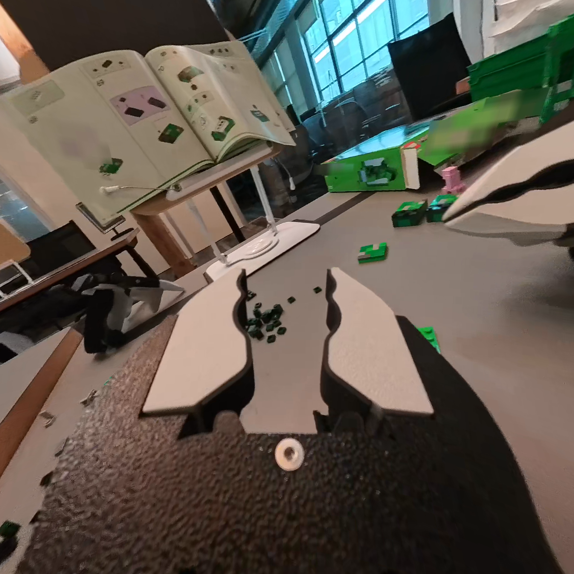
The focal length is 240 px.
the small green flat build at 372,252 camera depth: 0.302 metres
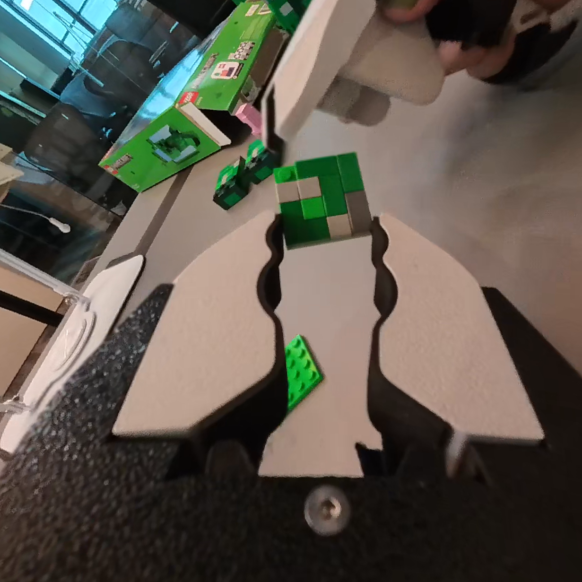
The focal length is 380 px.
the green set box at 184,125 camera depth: 0.462 metres
